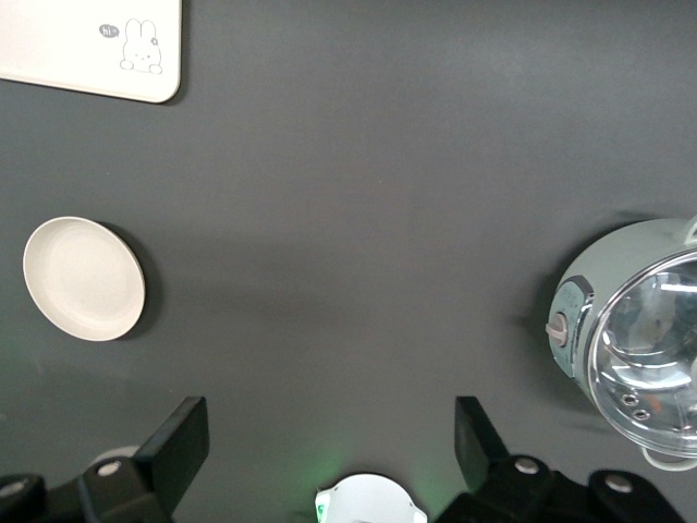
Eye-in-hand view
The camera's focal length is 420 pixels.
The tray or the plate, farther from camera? the plate
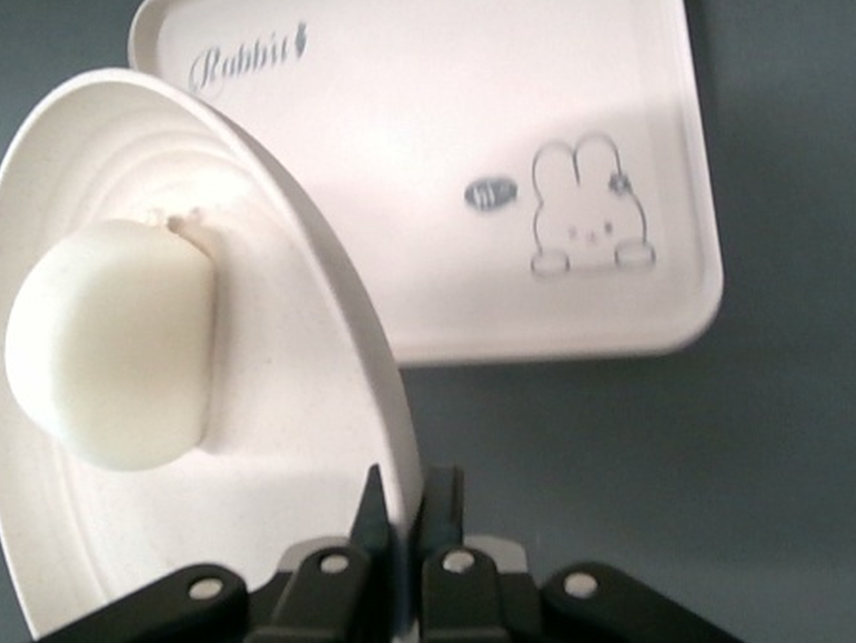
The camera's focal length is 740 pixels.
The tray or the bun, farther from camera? the tray
